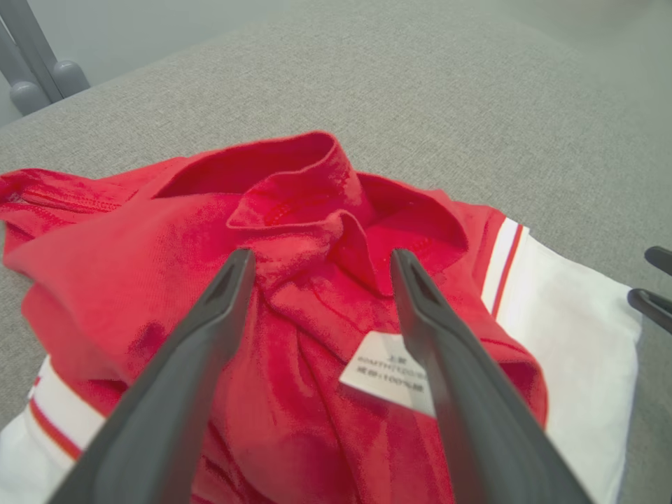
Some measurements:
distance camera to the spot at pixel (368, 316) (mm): 121
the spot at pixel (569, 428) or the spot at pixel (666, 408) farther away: spot at pixel (666, 408)
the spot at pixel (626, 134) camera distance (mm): 326
